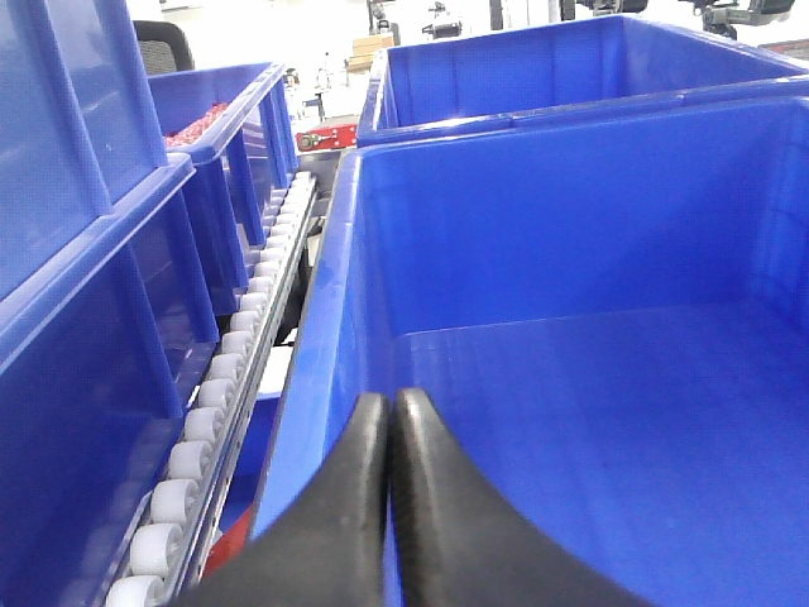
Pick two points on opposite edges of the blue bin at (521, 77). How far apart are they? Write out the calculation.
Real span ≈ 36.1 cm
Endpoints: (365, 101), (742, 44)
Span in the image = √((742 − 365)² + (101 − 44)²) = 381 px
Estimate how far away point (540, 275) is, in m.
0.504
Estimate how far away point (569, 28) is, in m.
0.887
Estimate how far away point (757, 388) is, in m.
0.422
